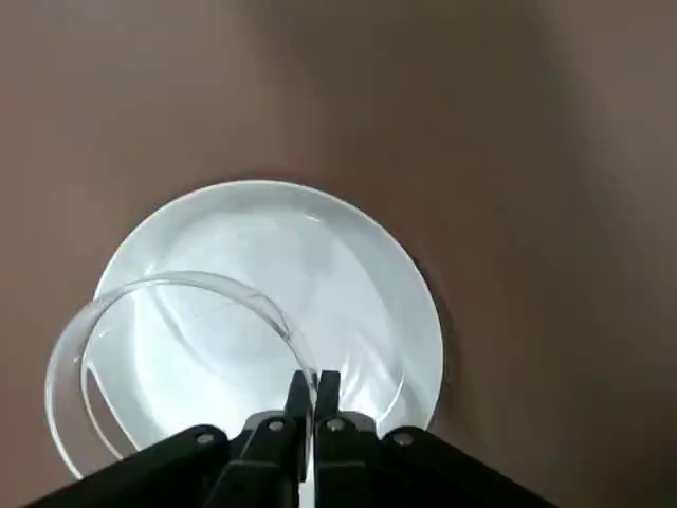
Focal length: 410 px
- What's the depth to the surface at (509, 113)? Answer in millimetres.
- 204 mm
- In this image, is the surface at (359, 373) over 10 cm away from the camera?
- yep
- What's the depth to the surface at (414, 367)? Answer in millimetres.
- 216 mm
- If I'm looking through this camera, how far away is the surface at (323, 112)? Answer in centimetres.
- 20.7 cm
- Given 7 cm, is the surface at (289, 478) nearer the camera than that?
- nope
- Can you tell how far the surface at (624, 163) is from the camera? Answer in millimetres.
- 205 mm
